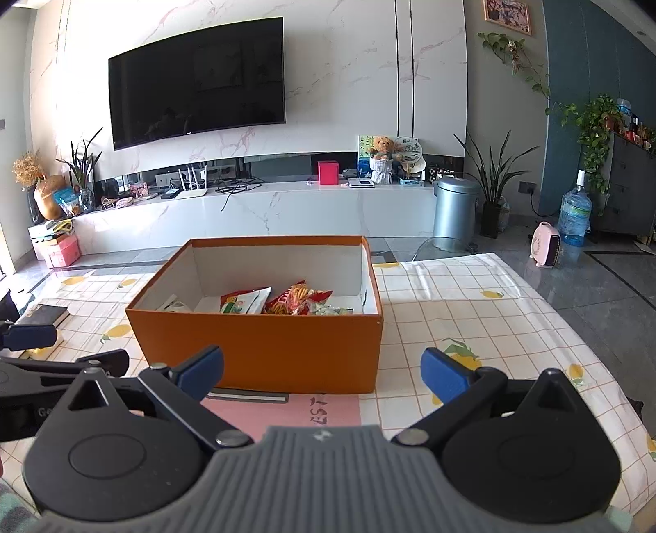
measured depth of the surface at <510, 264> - 1.51 m
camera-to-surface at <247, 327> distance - 0.30 m
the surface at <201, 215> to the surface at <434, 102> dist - 1.63 m
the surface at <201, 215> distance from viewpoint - 1.72 m
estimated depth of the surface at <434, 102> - 1.66 m
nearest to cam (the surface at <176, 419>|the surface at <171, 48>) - the surface at <176, 419>
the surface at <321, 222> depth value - 1.79 m
